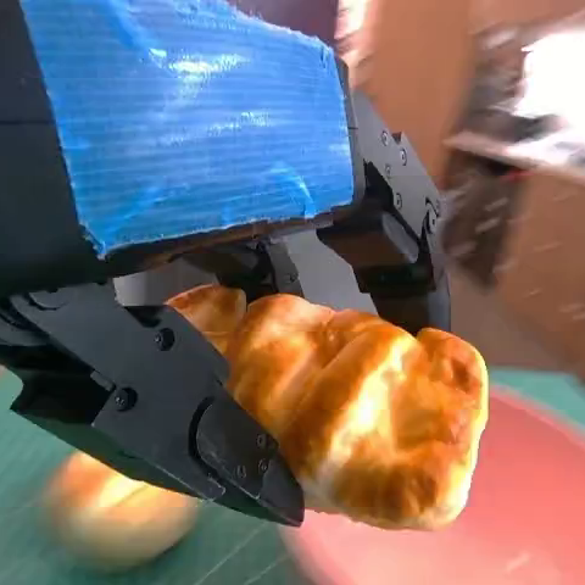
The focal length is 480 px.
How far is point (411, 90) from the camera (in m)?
3.153
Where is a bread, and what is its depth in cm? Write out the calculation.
Position in the image: (118, 521)
Opposite edges: (45, 492), (173, 545)
Apparent size = sqrt((173 - 45)^2 + (545 - 492)^2) = 139 px
True size: about 7.3 cm
Distance from the camera = focal length * true size / apparent size = 480 * 7.3 / 139 = 25.2 cm
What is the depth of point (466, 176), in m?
3.074
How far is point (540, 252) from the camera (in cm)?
240.1
